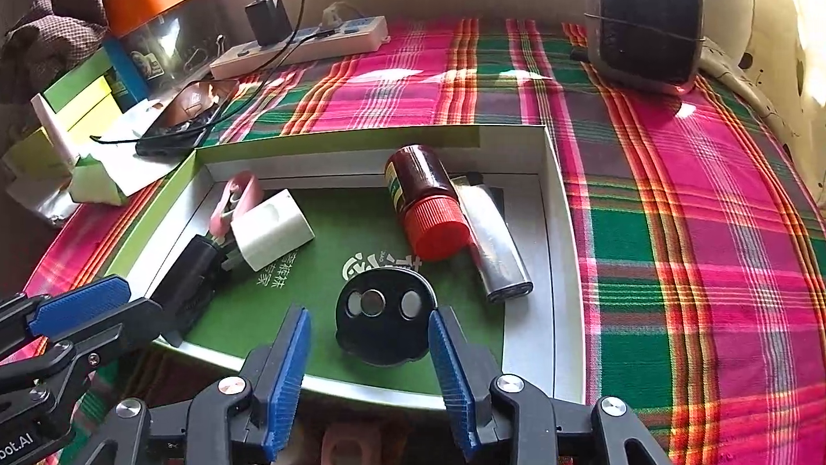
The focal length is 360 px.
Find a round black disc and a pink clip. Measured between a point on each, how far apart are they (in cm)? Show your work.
Round black disc: at (385, 310), depth ≈ 13.4 cm
Pink clip: at (237, 197), depth ≈ 22.6 cm
Difference in the image plane ≈ 10.6 cm
Depth difference = 22.6 − 13.4 = 9.2 cm
Distance = √(difference in the image plane² + depth difference²) = √(10.6² + 9.2²) = 14.0 cm
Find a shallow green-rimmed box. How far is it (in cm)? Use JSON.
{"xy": [558, 243], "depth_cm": 14.6}
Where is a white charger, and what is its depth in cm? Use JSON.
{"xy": [273, 229], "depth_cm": 18.6}
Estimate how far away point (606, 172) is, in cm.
18.7
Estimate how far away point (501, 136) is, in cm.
18.2
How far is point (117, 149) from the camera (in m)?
0.28
